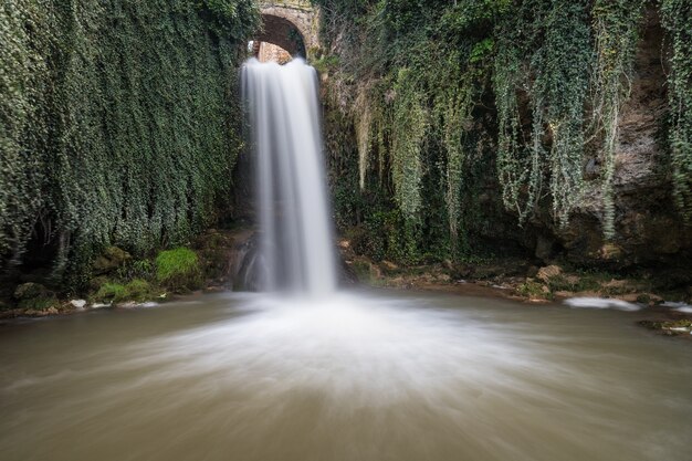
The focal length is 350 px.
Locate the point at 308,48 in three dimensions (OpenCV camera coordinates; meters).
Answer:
(-1.27, -6.26, 12.07)

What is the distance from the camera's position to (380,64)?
29.5ft

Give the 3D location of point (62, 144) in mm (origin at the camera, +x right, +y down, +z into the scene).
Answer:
(-4515, -1373, 5602)

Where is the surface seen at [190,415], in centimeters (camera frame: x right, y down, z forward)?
(-113, 135, 257)

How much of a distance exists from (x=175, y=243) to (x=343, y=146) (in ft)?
16.4

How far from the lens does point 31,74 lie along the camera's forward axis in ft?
15.4

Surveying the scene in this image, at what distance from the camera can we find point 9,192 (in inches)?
179

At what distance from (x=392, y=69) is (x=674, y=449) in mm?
8365

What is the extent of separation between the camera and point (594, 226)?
6484 millimetres

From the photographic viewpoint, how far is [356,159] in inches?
383

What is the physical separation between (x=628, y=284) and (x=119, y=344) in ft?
26.2

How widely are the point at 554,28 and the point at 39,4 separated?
7924mm

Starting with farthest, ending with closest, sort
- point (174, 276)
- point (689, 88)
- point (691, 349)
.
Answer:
point (174, 276) > point (689, 88) > point (691, 349)

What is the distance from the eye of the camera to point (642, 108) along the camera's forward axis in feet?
18.7

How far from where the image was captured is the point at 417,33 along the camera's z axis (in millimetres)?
8172

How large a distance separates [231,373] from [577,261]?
6581mm

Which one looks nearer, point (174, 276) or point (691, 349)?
point (691, 349)

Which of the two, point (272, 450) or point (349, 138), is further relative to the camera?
point (349, 138)

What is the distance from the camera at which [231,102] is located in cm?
938

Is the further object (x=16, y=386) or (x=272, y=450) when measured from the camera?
(x=16, y=386)

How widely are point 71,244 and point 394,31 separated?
8.34 meters

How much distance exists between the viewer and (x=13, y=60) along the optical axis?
4379 mm

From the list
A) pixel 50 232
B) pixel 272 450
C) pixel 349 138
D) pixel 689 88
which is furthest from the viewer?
pixel 349 138
